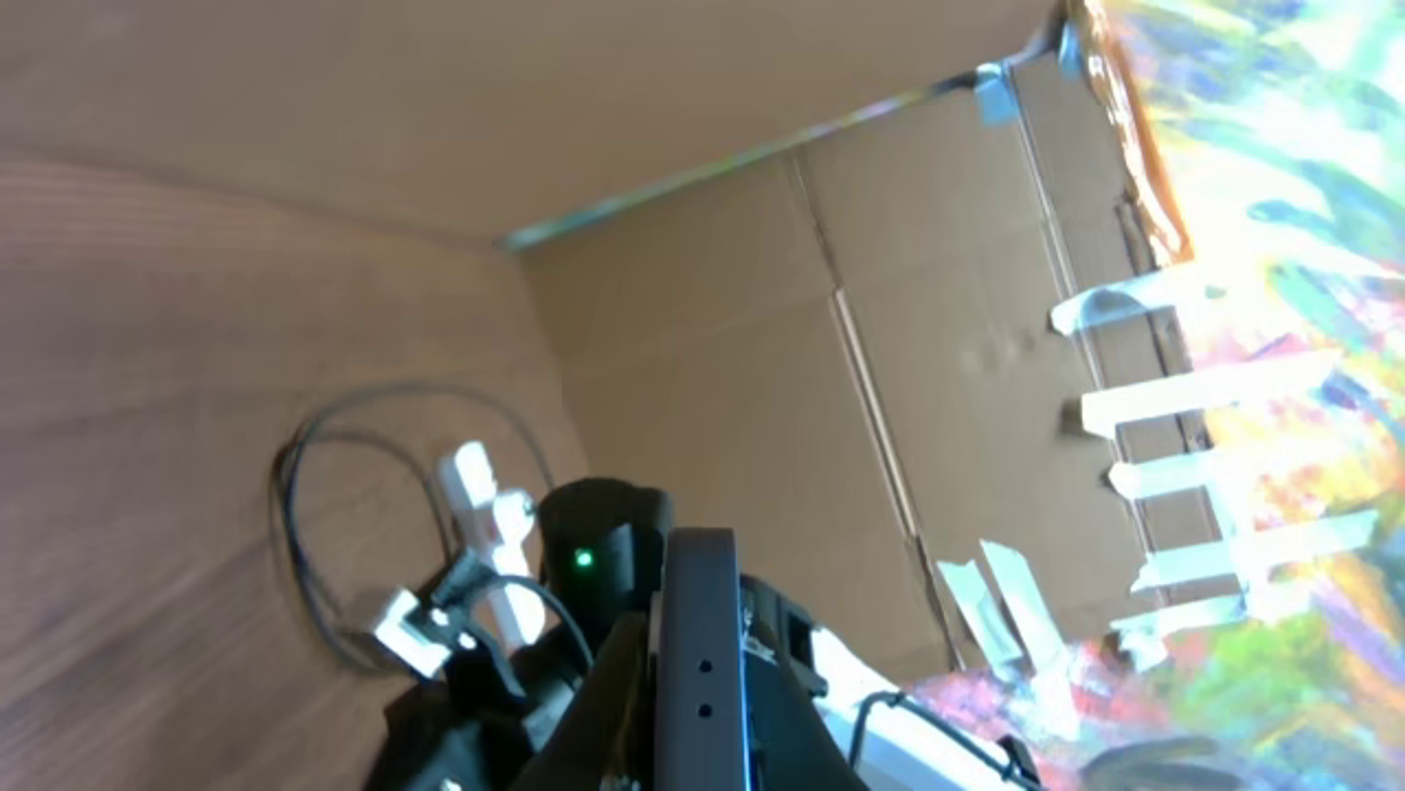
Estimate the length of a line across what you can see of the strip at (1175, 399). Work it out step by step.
Real size ≈ 32.1 cm
Edges: (1084, 418), (1331, 369)
Size in pixels = √((1331 − 1084)² + (418 − 369)²) = 252 px
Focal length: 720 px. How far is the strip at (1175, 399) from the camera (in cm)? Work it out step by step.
Distance from the camera = focal length × real size ÷ size in pixels = 720 × 32.1 ÷ 252 = 91.7 cm
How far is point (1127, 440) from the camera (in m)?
0.984
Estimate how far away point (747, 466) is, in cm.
106.5
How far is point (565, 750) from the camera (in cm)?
6.0
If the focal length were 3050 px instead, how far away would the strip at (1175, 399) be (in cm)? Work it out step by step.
Distance from the camera = focal length × real size ÷ size in pixels = 3050 × 32.1 ÷ 252 = 388.5 cm
